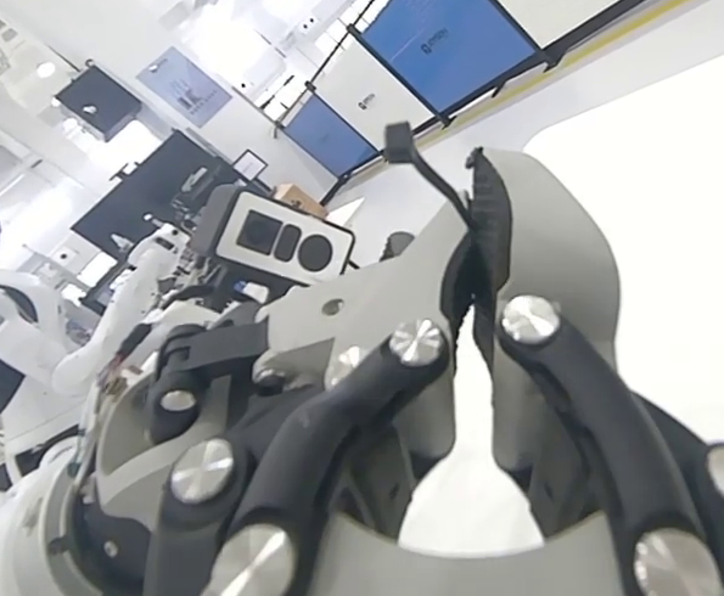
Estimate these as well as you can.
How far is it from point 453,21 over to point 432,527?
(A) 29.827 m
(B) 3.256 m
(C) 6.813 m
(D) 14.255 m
B
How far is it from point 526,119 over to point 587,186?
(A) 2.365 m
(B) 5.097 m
A
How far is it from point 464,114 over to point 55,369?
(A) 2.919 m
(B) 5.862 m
A
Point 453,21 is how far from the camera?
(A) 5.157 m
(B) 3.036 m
B
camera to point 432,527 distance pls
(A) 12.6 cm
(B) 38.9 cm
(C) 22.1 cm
B
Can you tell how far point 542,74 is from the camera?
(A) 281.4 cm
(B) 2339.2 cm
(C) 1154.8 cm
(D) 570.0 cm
A
